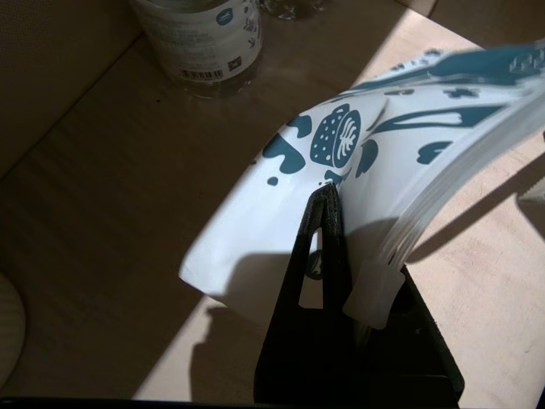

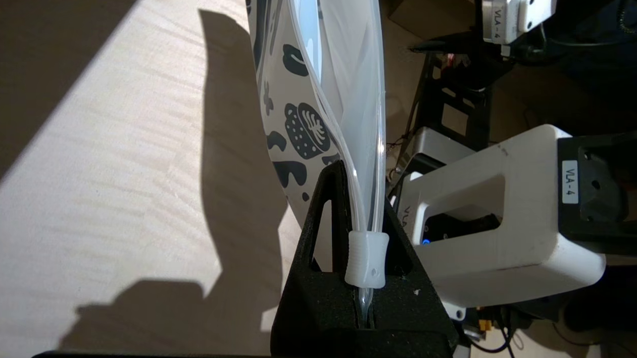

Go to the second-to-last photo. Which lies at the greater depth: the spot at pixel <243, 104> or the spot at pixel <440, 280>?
spot at pixel <243, 104>

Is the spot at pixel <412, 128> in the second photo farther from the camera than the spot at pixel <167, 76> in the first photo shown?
yes

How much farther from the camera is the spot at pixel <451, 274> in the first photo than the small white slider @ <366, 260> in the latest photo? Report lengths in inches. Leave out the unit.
5.4

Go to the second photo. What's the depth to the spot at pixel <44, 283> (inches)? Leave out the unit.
7.4

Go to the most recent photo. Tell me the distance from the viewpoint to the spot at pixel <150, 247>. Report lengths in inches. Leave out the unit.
8.5

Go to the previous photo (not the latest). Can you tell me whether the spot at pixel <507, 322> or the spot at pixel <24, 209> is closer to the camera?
spot at pixel <507, 322>

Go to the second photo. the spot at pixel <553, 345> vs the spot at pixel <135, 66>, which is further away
spot at pixel <553, 345>

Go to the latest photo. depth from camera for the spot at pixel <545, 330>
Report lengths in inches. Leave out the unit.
55.0

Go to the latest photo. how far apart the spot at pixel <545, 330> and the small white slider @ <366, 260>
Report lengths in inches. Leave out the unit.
69.0

